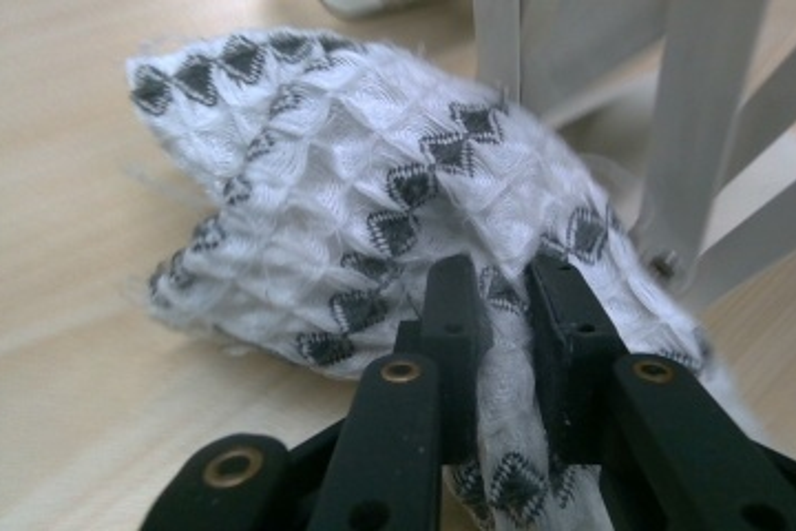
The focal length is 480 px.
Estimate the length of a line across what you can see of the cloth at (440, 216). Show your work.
True span ~ 6.4 cm
Edges: (337, 376), (513, 105)
Apparent span = sqrt((513 - 337)**2 + (376 - 105)**2) = 323 px
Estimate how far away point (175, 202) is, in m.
0.136
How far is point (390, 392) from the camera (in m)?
0.064
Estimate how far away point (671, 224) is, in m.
0.096
